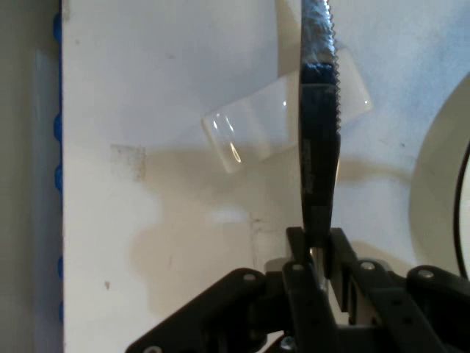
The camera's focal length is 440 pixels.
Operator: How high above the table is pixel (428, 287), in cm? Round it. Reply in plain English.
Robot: Its height is 9 cm.
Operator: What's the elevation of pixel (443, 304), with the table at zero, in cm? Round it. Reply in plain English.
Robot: It's 9 cm up.
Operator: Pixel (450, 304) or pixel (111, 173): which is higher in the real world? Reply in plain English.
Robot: Pixel (450, 304) is higher.
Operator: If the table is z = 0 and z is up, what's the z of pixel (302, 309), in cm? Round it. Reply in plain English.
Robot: It's 11 cm up.
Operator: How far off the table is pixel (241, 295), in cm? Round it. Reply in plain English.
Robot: It's 10 cm up.
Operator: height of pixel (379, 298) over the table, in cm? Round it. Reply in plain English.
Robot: Its height is 11 cm.
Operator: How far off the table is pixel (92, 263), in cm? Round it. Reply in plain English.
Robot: It's 0 cm up.
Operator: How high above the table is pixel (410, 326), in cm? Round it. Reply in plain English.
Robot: Its height is 12 cm.
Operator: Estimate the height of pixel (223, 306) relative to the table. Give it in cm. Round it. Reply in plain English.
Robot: It's 11 cm up.
